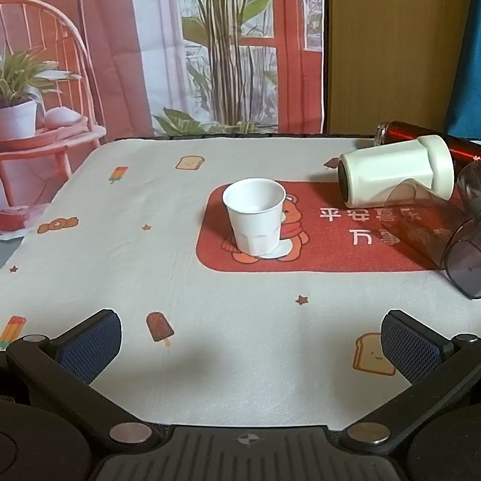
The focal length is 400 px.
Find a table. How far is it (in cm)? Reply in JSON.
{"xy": [258, 373], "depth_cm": 32.1}
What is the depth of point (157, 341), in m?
0.349
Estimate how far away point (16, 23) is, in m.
0.656
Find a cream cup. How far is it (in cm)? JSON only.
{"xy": [396, 171], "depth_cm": 45.2}
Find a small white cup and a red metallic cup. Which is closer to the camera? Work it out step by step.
Small white cup: pixel (256, 215), depth ≈ 39.7 cm
Red metallic cup: pixel (471, 152), depth ≈ 50.0 cm
Depths: 39.7 < 50.0
Closer: small white cup
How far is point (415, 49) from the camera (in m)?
0.653
